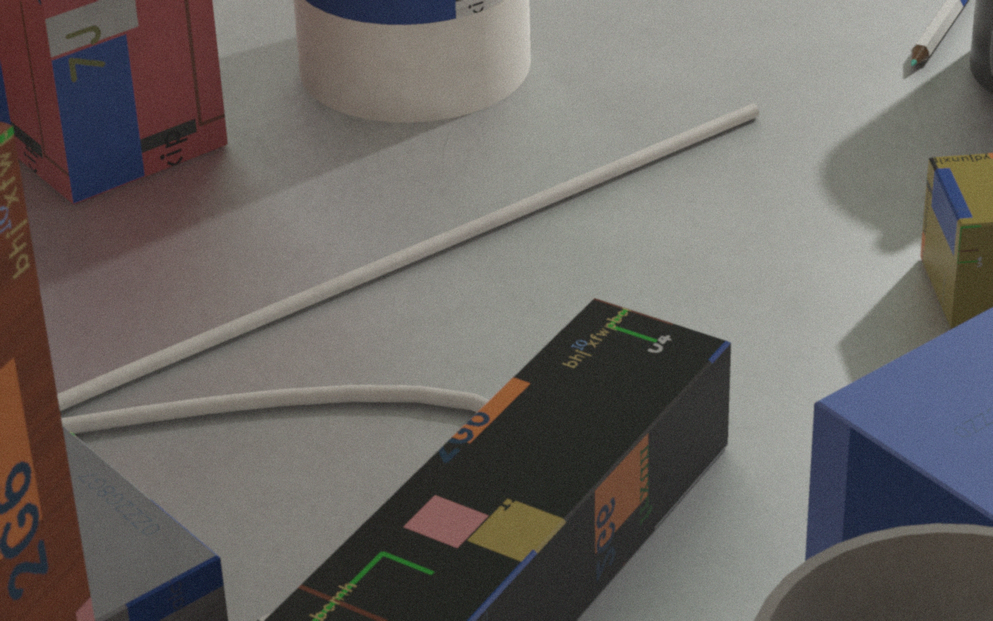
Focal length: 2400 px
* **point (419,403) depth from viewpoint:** 73.8 centimeters.
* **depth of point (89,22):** 80.8 centimeters.
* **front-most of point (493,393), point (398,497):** Point (398,497).
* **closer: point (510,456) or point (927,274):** Point (510,456).
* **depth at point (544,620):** 63.6 centimeters.
